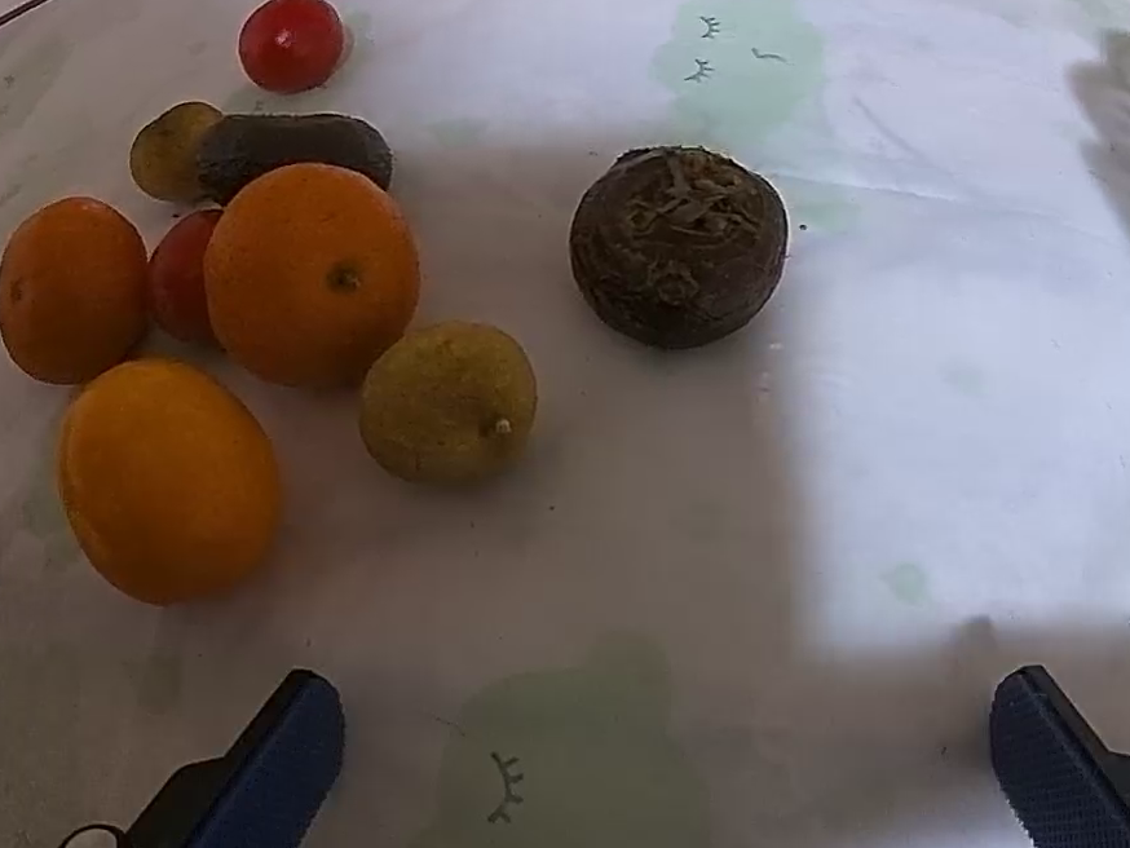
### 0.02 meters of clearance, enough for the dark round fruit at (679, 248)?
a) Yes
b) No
b

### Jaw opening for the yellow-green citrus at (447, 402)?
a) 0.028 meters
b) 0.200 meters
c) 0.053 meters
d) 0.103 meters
a

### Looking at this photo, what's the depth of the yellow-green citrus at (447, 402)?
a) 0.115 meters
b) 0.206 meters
a

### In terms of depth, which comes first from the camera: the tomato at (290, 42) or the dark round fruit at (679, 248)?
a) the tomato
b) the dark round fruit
b

